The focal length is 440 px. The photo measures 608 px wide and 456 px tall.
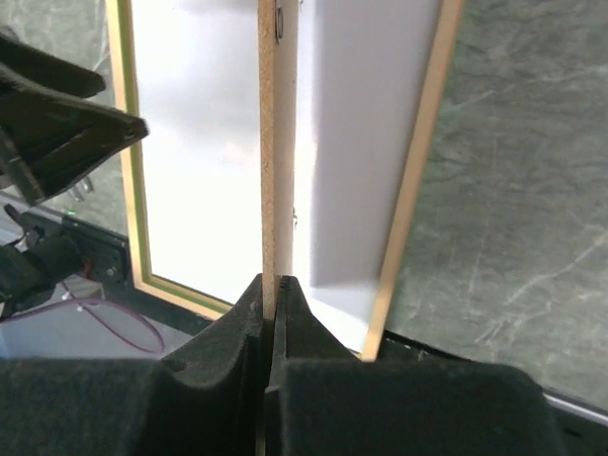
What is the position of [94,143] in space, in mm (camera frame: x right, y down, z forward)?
(-129, -52, 265)

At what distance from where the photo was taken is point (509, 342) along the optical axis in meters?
0.44

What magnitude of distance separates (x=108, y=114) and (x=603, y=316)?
1.407 feet

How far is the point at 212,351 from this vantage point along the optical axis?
0.261ft

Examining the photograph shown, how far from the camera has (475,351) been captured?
456 millimetres

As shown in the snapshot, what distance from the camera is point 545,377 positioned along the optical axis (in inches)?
17.25

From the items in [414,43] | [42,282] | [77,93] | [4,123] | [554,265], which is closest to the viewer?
[4,123]

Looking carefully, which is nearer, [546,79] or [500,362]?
[546,79]

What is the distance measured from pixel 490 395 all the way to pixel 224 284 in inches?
20.93

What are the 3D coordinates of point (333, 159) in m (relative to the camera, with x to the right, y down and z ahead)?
(0.028, -0.066, 0.425)

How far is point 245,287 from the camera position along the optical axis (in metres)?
0.54

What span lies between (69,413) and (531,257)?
42.2cm

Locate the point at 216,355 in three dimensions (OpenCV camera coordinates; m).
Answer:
(-0.016, 0.023, 0.078)

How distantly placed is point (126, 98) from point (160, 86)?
0.137 ft

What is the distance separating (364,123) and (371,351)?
249mm

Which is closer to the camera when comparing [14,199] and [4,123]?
[4,123]

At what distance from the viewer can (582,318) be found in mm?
398

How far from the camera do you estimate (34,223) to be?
647 mm

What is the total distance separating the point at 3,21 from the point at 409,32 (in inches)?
19.14

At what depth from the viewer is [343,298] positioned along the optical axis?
0.49 m

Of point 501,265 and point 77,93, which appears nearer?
point 77,93

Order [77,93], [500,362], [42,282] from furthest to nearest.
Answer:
[42,282] > [500,362] > [77,93]

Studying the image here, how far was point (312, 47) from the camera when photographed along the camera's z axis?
0.39 meters
